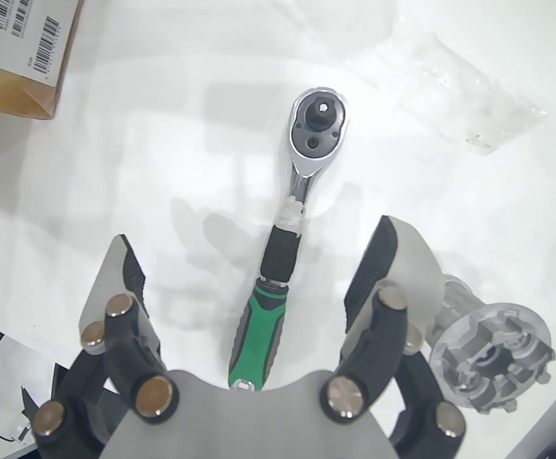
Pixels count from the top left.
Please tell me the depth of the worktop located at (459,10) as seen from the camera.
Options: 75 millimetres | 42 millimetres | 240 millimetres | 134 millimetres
134 millimetres

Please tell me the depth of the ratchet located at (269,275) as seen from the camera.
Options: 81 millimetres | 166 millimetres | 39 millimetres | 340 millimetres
166 millimetres

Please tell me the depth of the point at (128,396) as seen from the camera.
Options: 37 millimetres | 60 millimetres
60 millimetres

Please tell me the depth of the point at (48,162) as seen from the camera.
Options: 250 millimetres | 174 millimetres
174 millimetres

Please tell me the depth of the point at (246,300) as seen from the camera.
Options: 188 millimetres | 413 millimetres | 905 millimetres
188 millimetres

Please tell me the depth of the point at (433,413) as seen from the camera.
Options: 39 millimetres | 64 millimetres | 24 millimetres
64 millimetres

